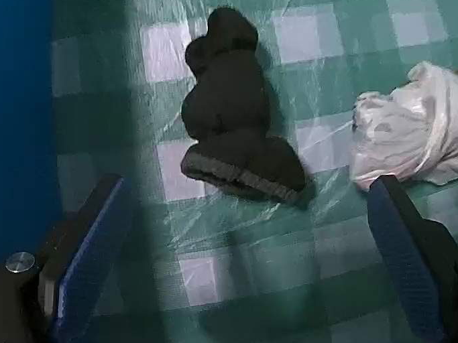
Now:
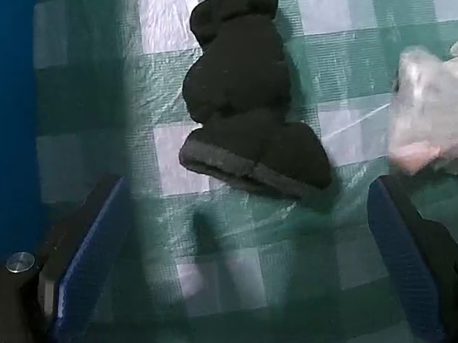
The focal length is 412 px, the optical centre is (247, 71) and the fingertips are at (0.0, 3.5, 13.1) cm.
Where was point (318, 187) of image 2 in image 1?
[295, 190]
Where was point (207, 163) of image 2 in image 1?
[203, 170]
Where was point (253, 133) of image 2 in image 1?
[241, 147]
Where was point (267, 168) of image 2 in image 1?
[252, 174]
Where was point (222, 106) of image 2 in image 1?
[215, 126]
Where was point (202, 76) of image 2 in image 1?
[197, 101]
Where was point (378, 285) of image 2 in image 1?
[355, 275]
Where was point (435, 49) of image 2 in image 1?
[396, 71]
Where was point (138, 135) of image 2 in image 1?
[144, 152]
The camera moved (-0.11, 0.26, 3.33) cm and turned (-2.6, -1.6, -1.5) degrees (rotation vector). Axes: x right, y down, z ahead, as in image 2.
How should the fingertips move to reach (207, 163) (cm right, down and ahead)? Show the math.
Same point in image 1: (203, 170)
Lens distortion: too large to triangulate
Depth ≈ 12.3 cm
Right of the camera = (x - centre x) · depth / focal length = (207 - 247) · 12.3 / 412 = -1.2 cm
Down from the camera = (y - centre y) · depth / focal length = (163 - 71) · 12.3 / 412 = 2.7 cm
From the fingertips = (right, down, depth) - fingertips = (-1.2, 2.7, 12.3) - (0.0, 3.5, 13.1) = (-1.2, -0.8, -0.8) cm
If I closed now, would that point be between the fingertips? yes
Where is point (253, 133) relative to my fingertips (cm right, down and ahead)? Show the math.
Same point in image 1: (241, 147)
Lens distortion: small
Without the rotation = (241, 147) rotated by (2.6, 1.6, 1.5) degrees = (251, 128)
Disparity in y = 128 - 133 = -5 px, too small to triangulate
Depth ≈ 12.5 cm
Right of the camera = (x - centre x) · depth / focal length = (253 - 247) · 12.5 / 412 = 0.2 cm
Down from the camera = (y - centre y) · depth / focal length = (133 - 71) · 12.5 / 412 = 1.9 cm
From the fingertips = (right, down, depth) - fingertips = (0.2, 1.9, 12.5) - (0.0, 3.5, 13.1) = (0.2, -1.6, -0.6) cm
If I closed now, would that point be between the fingertips? maybe
